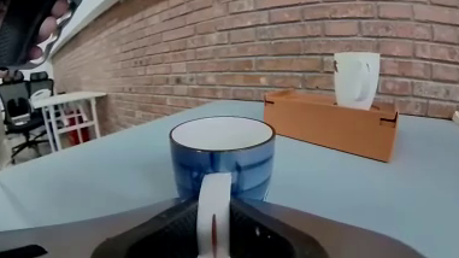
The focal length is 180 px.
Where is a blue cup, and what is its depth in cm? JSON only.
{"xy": [222, 153], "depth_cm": 11.0}
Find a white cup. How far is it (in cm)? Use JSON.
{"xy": [355, 81], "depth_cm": 23.3}
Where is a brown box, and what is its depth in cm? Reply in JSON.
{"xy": [330, 122], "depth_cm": 26.6}
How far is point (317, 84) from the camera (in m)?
0.556
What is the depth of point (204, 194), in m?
0.100
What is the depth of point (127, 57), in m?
1.196
